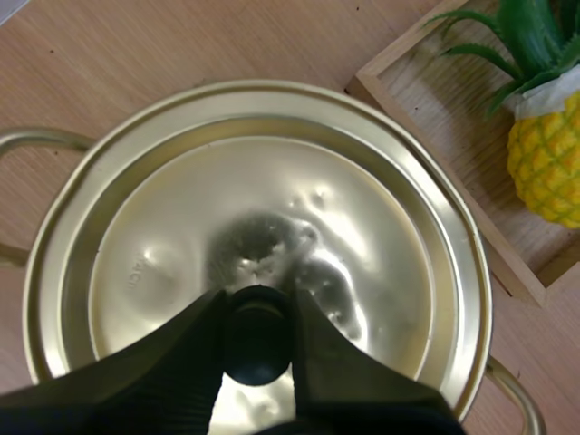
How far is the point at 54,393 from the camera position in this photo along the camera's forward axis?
0.06m

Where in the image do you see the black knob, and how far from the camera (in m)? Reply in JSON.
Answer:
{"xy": [256, 335], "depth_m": 0.112}

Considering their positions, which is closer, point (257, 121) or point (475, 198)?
point (257, 121)

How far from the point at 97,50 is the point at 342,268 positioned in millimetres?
179

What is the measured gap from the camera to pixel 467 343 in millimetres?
132

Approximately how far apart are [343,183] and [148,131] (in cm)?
7.5

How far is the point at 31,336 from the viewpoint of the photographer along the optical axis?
124mm

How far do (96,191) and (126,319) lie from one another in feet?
0.17

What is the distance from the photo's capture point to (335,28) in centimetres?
20.0

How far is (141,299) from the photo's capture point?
13.7cm

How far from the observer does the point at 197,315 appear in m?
0.11

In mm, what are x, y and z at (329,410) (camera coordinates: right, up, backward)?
(5, -30, -53)

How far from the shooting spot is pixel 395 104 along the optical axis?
0.18 metres

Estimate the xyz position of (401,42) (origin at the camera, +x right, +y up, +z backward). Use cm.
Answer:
(5.4, 8.6, -17.8)

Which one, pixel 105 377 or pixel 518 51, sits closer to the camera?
pixel 105 377

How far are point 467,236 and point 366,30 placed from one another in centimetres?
13.5

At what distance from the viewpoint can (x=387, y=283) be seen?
138 millimetres

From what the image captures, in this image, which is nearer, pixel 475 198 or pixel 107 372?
pixel 107 372
